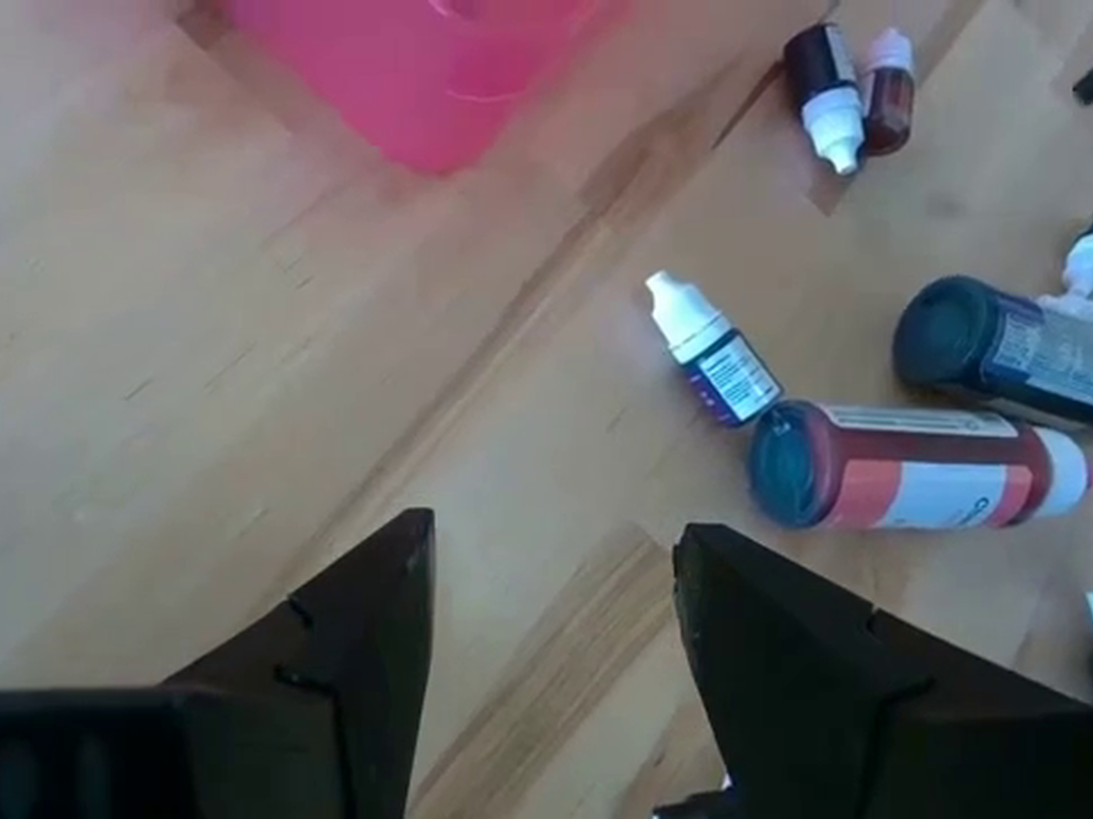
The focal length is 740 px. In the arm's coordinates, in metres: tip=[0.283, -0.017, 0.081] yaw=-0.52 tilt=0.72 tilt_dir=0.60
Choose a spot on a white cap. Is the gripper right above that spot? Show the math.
White cap: pixel (836, 110)
Where the gripper would land: (427, 581)
Offset right in the image ≈ 0.123 m
Offset up in the image ≈ 0.150 m
Image right, in the arm's axes = (cos(yaw), sin(yaw)) = (cos(-0.52), sin(-0.52)) = (0.868, -0.497)
Image up, in the arm's axes = (-sin(yaw), cos(yaw)) = (0.497, 0.868)
Move = offset right · image right + offset up · image up = 0.123 · (0.868, -0.497) + 0.150 · (0.497, 0.868) = (0.181, 0.069) m
Goal = tip + move = (0.283, -0.017) + (0.181, 0.069) = (0.464, 0.052) m
Distance to move = √(0.181² + 0.069²) = 0.194 m
Lined up (within 0.02 m)? 0.194 ≥ 0.02, so no
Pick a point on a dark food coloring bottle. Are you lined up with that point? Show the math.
Dark food coloring bottle: pixel (729, 376)
Where the gripper would land: (427, 581)
Offset right in the image ≈ 0.074 m
Offset up in the image ≈ 0.054 m
Image right, in the arm's axes = (cos(yaw), sin(yaw)) = (cos(-0.52), sin(-0.52)) = (0.868, -0.497)
Image up, in the arm's axes = (-sin(yaw), cos(yaw)) = (0.497, 0.868)
Move = offset right · image right + offset up · image up = 0.074 · (0.868, -0.497) + 0.054 · (0.497, 0.868) = (0.091, 0.010) m
Goal = tip + move = (0.283, -0.017) + (0.091, 0.010) = (0.374, -0.007) m
Distance to move = √(0.091² + 0.010²) = 0.092 m
Lined up (within 0.02 m)? 0.092 ≥ 0.02, so no
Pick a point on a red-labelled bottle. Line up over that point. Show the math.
Red-labelled bottle: pixel (857, 467)
Where the gripper would land: (427, 581)
Offset right in the image ≈ 0.097 m
Offset up in the image ≈ 0.027 m
Image right, in the arm's axes = (cos(yaw), sin(yaw)) = (cos(-0.52), sin(-0.52)) = (0.868, -0.497)
Image up, in the arm's axes = (-sin(yaw), cos(yaw)) = (0.497, 0.868)
Move = offset right · image right + offset up · image up = 0.097 · (0.868, -0.497) + 0.027 · (0.497, 0.868) = (0.098, -0.025) m
Goal = tip + move = (0.283, -0.017) + (0.098, -0.025) = (0.381, -0.042) m
Distance to move = √(0.098² + (-0.025)²) = 0.101 m
Lined up before the move (within 0.02 m)? 0.101 ≥ 0.02, so no
